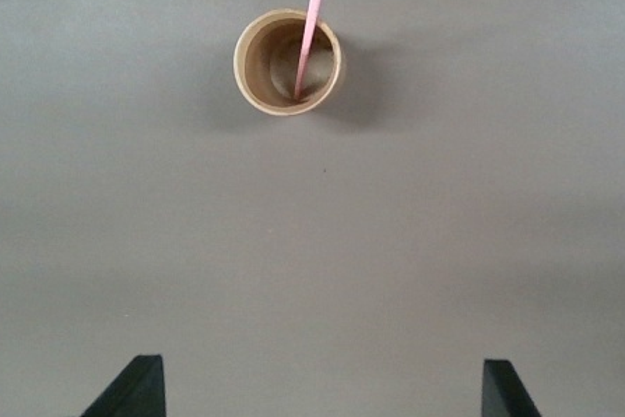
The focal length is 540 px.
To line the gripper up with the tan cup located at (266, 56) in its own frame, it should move 7.5 centimetres left and 12.7 centimetres up.
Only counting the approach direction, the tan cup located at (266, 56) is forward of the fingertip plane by 34.4 centimetres.
